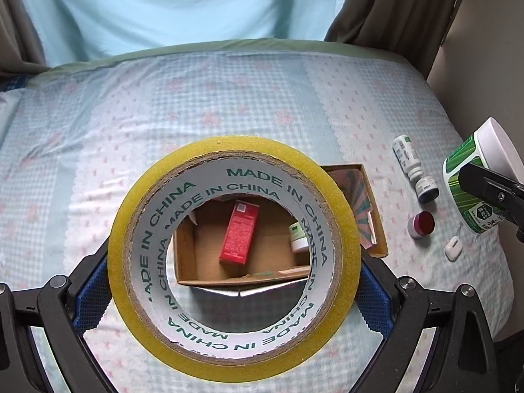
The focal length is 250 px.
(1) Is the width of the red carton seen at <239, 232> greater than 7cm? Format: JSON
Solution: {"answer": false}
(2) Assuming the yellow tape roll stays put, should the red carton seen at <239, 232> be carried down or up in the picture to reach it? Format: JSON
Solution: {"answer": "up"}
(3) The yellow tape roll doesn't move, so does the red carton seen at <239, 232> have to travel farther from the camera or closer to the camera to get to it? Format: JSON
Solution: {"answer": "closer"}
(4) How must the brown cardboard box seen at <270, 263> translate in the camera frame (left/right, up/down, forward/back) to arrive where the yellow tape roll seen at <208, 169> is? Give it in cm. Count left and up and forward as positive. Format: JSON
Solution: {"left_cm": 7.1, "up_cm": 16.7, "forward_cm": -29.7}
